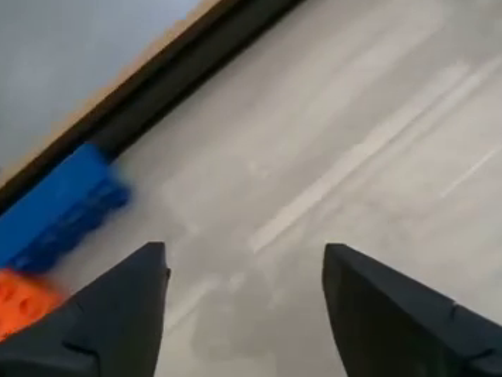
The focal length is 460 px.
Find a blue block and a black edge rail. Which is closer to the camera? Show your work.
Blue block: at (52, 206), depth: about 19.7 cm
Black edge rail: at (200, 27), depth: about 21.8 cm
Comparison: 19.7 < 21.8
Closer: blue block
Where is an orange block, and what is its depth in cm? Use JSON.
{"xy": [10, 311], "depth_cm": 20.5}
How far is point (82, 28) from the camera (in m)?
1.27
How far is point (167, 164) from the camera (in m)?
0.23
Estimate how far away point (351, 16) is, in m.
0.22
